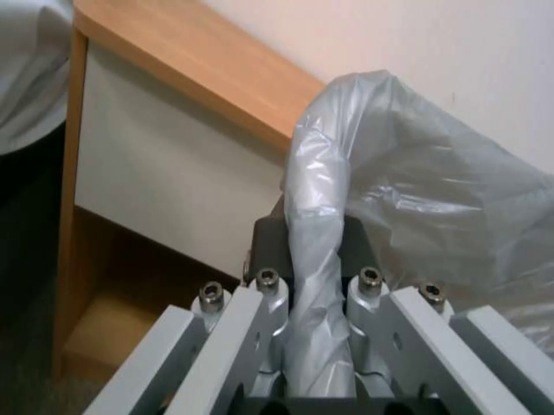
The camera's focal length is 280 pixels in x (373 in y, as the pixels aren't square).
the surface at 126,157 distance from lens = 273 mm.
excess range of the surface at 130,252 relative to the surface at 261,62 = 208 mm.
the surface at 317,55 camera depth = 549 mm.
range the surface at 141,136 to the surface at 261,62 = 188 mm.
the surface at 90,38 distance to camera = 218 mm.
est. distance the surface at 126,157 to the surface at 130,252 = 373 mm.
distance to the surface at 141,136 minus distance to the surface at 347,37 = -274 mm.
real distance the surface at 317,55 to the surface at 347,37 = 62 mm.
